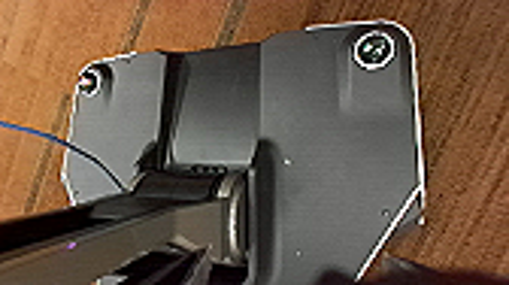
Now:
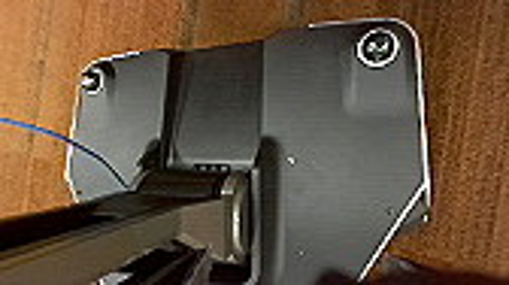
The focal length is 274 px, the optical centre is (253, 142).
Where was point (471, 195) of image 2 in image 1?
[442, 239]
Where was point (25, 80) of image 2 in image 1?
[39, 19]
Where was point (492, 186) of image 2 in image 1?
[464, 235]
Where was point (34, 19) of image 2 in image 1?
out of view
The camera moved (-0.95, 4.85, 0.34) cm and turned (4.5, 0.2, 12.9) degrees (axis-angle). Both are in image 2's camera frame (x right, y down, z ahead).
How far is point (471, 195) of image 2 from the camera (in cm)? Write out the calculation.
Same point in image 1: (442, 239)
Lens distortion: small
Corrected for the turn = (442, 239) rotated by (-4.5, -0.2, -12.9) degrees = (465, 217)
Shift in y = 217 − 195 = 22 px
Pixels from centre = 217 − 142 = 75 px
Depth = (focal length × move down − pixels from centre × move ahead) / shift = (274 × 4.85 − 75 × 0.34) / 22 = (1328.9 − 25.5) / 22 = 1303.4 / 22 = 59.2 cm
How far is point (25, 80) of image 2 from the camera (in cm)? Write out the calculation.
Same point in image 1: (39, 19)
Lens distortion: small
Corrected for the turn = (39, 19) rotated by (-4.5, -0.2, -12.9) degrees = (23, 93)
Shift in y = 93 − 80 = 13 px
Pixels from centre = 93 − 142 = -49 px
Depth = (focal length × move down − pixels from centre × move ahead) / shift = (274 × 4.85 − (-49) × 0.34) / 13 = (1328.9 − (-16.66)) / 13 = 1345.56 / 13 = 103.5 cm
